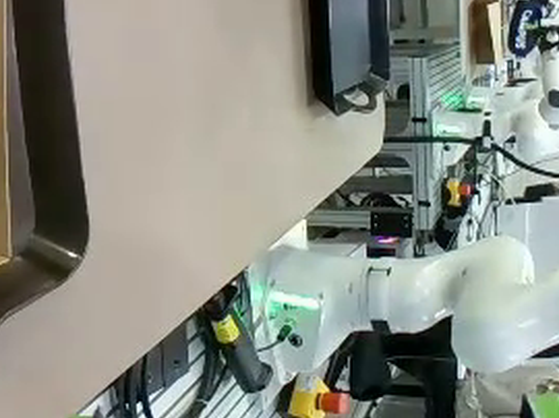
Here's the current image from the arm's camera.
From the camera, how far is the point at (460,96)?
307.0 centimetres
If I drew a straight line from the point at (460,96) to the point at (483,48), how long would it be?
50.9 centimetres
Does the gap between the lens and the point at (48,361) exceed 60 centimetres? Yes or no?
no
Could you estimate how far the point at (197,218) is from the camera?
63.8 centimetres
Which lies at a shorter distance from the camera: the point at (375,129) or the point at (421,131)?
the point at (375,129)
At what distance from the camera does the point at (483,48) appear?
257.2 centimetres
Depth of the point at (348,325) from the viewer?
113.0 centimetres
